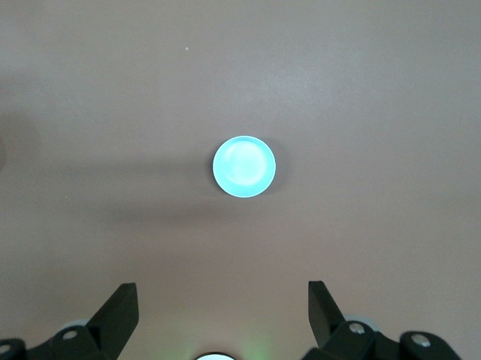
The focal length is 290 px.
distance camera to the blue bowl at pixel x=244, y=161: 574 mm.
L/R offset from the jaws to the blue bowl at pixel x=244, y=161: Right 19 mm.
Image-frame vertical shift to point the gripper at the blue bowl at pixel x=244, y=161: Up.
